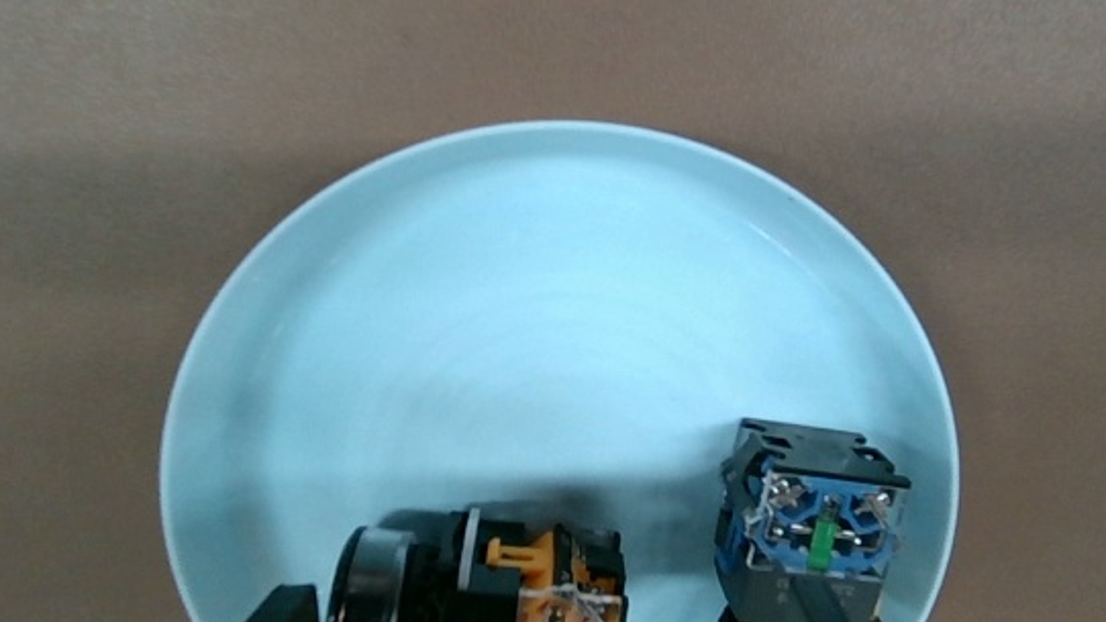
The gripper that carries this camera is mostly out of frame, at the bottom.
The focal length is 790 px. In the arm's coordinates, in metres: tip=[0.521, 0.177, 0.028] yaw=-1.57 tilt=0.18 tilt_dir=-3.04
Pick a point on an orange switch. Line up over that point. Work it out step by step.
Orange switch: at (484, 618)
Where the gripper would land: (565, 497)
Gap right in the image ≈ -0.018 m
Gap up in the image ≈ -0.013 m
Image right, in the arm's axes = (cos(yaw), sin(yaw)) = (cos(-1.57), sin(-1.57)) = (0.001, -1.000)
Image up, in the arm's axes = (-sin(yaw), cos(yaw)) = (1.000, 0.001)
Move = gap right * image right + gap up * image up = -0.018 * (0.001, -1.000) + (-0.013) * (1.000, 0.001) = (-0.013, 0.018) m
New position = tip + move = (0.521, 0.177) + (-0.013, 0.018) = (0.508, 0.195) m
Distance to move = sqrt((-0.013)^2 + 0.018^2) = 0.022 m
Already lined up (within 0.02 m)? 0.022 >= 0.02, so no
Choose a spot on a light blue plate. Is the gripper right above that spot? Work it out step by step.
Light blue plate: at (543, 292)
Where the gripper would land: (565, 497)
Gap right in the image ≈ -0.004 m
Gap up in the image ≈ 0.054 m
Image right, in the arm's axes = (cos(yaw), sin(yaw)) = (cos(-1.57), sin(-1.57)) = (0.001, -1.000)
Image up, in the arm's axes = (-sin(yaw), cos(yaw)) = (1.000, 0.001)
Move = gap right * image right + gap up * image up = -0.004 * (0.001, -1.000) + 0.054 * (1.000, 0.001) = (0.054, 0.004) m
New position = tip + move = (0.521, 0.177) + (0.054, 0.004) = (0.575, 0.181) m
Distance to move = sqrt(0.054^2 + 0.004^2) = 0.054 m
Lined up (within 0.02 m)? 0.054 >= 0.02, so no
